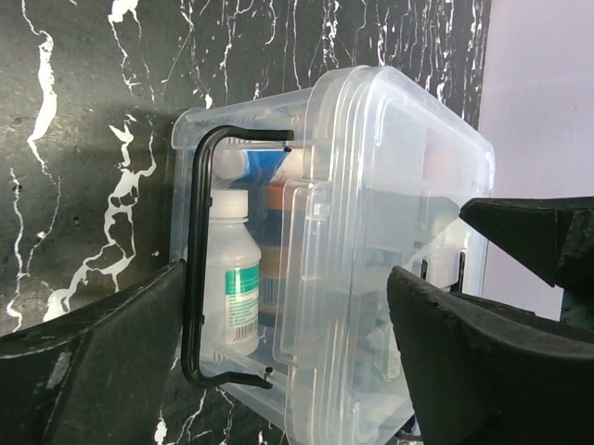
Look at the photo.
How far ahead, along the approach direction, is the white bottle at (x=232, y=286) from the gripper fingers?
about 2.3 cm
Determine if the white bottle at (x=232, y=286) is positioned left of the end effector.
yep
